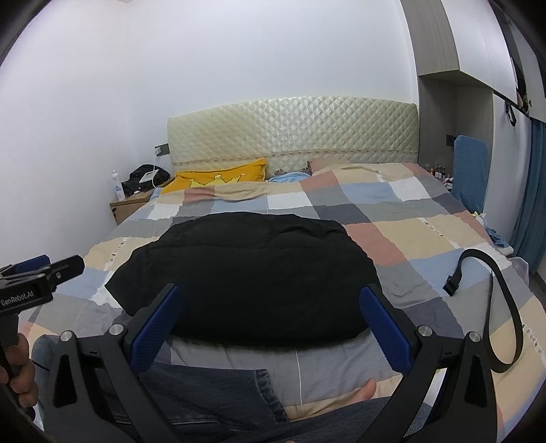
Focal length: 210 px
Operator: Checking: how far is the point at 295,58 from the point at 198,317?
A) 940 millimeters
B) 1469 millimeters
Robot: B
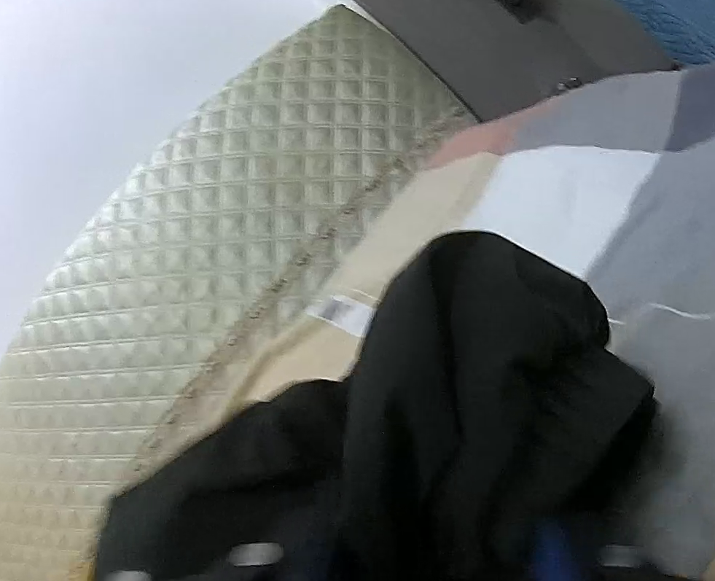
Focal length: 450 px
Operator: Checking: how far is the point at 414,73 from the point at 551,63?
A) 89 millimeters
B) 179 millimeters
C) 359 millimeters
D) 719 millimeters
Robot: C
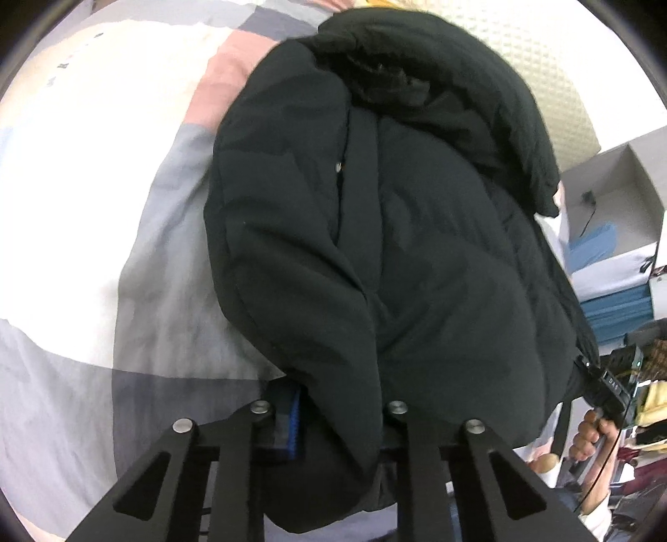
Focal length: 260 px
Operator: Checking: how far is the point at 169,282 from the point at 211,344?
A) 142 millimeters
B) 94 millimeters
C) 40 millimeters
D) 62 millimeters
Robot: C
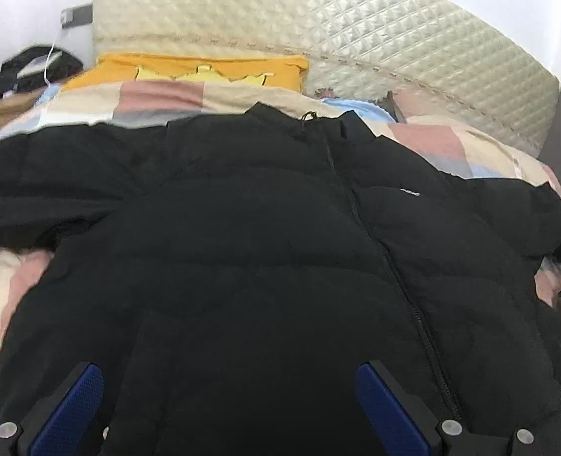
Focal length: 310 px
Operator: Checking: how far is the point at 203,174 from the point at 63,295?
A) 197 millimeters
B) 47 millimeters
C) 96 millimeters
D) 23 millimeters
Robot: A
